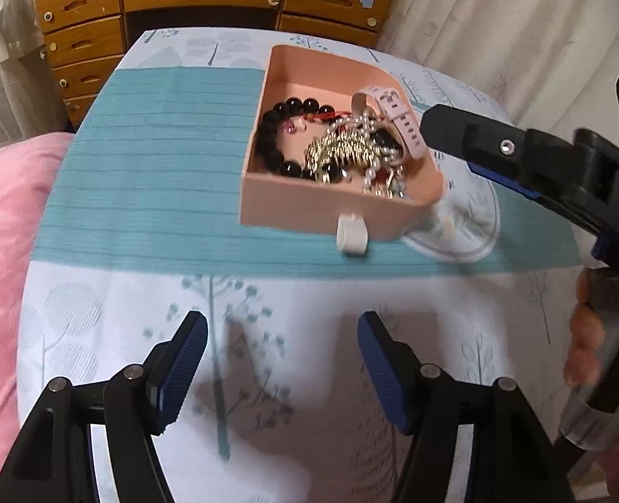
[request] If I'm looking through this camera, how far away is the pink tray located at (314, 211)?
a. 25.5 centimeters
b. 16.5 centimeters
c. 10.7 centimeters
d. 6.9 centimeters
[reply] b
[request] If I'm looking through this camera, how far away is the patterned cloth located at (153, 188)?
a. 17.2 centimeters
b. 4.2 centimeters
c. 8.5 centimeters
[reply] a
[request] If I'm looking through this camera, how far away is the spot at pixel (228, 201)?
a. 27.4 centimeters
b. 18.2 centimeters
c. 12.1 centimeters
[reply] b
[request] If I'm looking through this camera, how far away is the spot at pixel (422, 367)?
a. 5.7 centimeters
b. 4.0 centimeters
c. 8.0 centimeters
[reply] c
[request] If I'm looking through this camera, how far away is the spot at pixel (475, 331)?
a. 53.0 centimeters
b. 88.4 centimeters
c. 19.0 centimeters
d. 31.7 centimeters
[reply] c
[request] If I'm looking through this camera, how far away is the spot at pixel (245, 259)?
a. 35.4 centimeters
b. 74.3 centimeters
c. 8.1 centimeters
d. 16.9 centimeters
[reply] d
